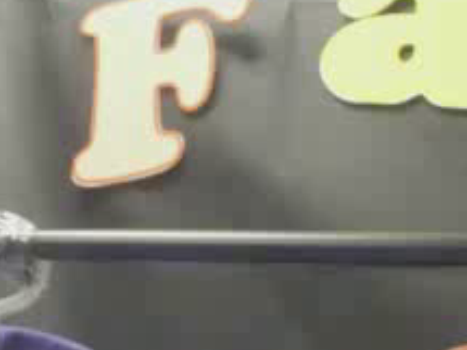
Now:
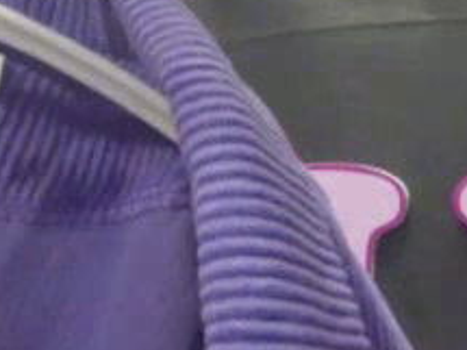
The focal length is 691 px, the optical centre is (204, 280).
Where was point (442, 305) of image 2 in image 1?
out of view
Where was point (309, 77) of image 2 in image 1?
[148, 292]
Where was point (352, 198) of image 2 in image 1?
out of view
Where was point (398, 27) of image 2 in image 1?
[215, 261]
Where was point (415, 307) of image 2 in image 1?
out of view
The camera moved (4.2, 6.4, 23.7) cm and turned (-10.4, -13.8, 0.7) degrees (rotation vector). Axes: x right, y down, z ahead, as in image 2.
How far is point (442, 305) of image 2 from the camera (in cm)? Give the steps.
In image 1: out of view, so can't triangulate
Depth by eye ≈ 47.6 cm
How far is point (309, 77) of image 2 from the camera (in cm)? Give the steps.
In image 1: (148, 292)
Lens distortion: too large to triangulate
Depth by eye ≈ 54.9 cm
